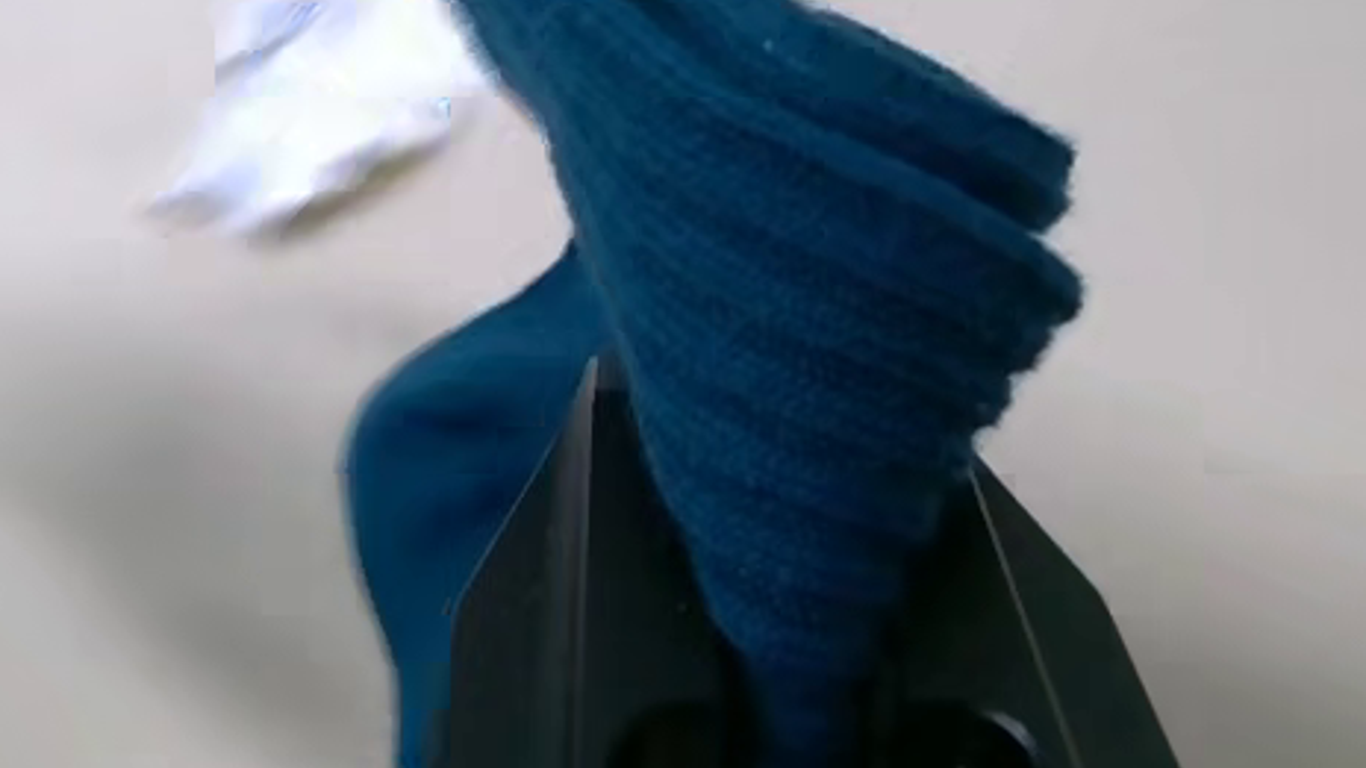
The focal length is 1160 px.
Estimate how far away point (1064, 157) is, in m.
0.065
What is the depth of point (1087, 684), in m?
0.060
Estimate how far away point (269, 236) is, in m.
0.356
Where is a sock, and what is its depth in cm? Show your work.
Position in the image: (825, 275)
Opposite edges: (628, 379), (1034, 238)
Span in the image = √((1034 - 628)² + (379 - 238)²) = 430 px
True span ≈ 2.3 cm
Distance from the camera = focal length × true span / span in the image = 1160 × 2.3 / 430 = 6.2 cm
